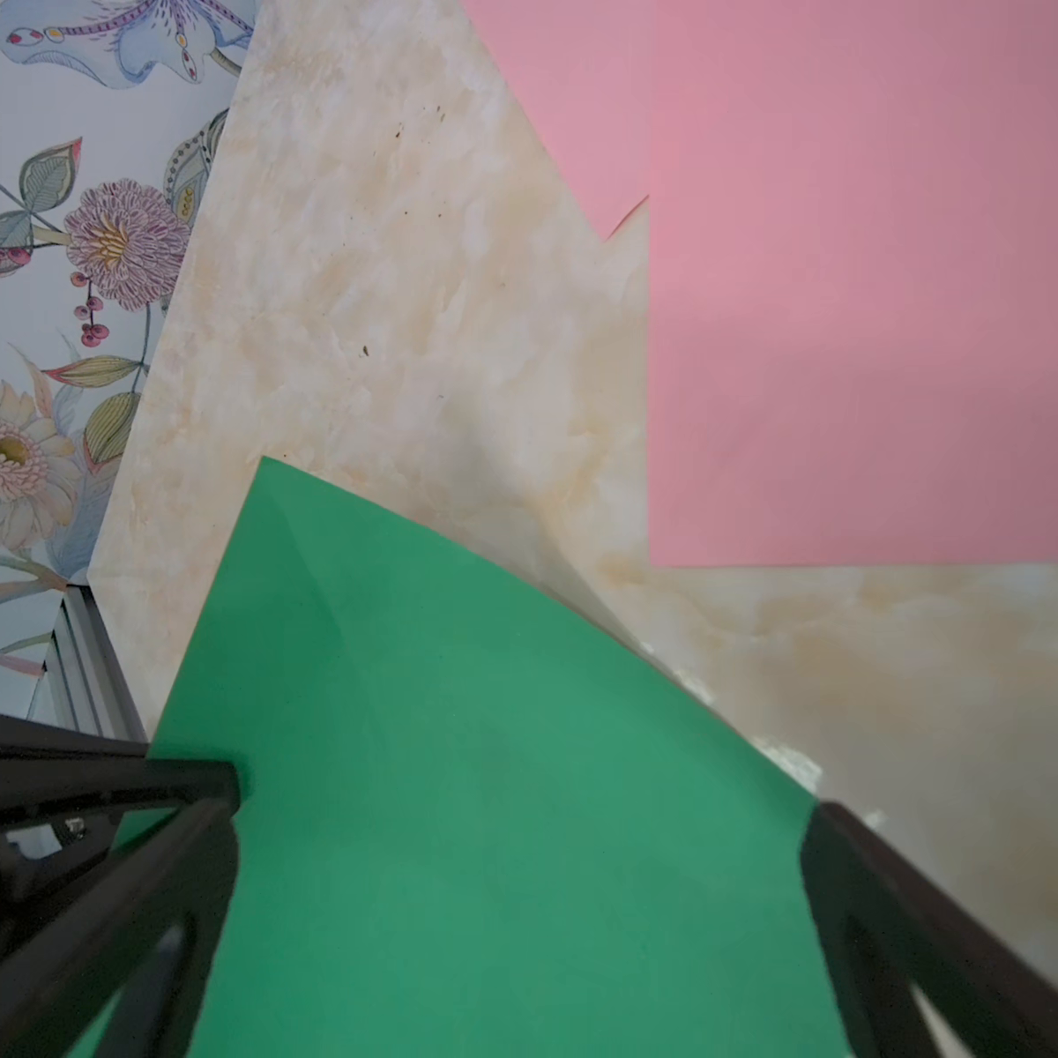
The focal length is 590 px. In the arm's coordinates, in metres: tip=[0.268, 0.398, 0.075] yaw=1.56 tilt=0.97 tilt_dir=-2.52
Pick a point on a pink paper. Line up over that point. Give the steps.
Pink paper: at (1017, 233)
Where the gripper would land: (681, 796)
Gap right in the image: about 0.077 m
Gap up in the image: about 0.103 m
Image right, in the arm's axes = (cos(yaw), sin(yaw)) = (cos(1.56), sin(1.56)) = (0.011, 1.000)
Image up, in the arm's axes = (-sin(yaw), cos(yaw)) = (-1.000, 0.011)
Move = gap right * image right + gap up * image up = 0.077 * (0.011, 1.000) + 0.103 * (-1.000, 0.011) = (-0.102, 0.078) m
Goal = tip + move = (0.268, 0.398) + (-0.102, 0.078) = (0.166, 0.476) m
Length of the move = sqrt((-0.102)^2 + 0.078^2) = 0.128 m
Lined up before the move (within 0.02 m)? 0.128 >= 0.02, so no
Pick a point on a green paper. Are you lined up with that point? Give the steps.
Green paper: at (517, 839)
Where the gripper would land: (681, 796)
Gap right in the image: about -0.049 m
Gap up in the image: about -0.016 m
Image right, in the arm's axes = (cos(yaw), sin(yaw)) = (cos(1.56), sin(1.56)) = (0.011, 1.000)
Image up, in the arm's axes = (-sin(yaw), cos(yaw)) = (-1.000, 0.011)
Move = gap right * image right + gap up * image up = -0.049 * (0.011, 1.000) + (-0.016) * (-1.000, 0.011) = (0.015, -0.049) m
Goal = tip + move = (0.268, 0.398) + (0.015, -0.049) = (0.283, 0.349) m
Length of the move = sqrt(0.015^2 + (-0.049)^2) = 0.051 m
Lined up (within 0.02 m)? 0.051 >= 0.02, so no
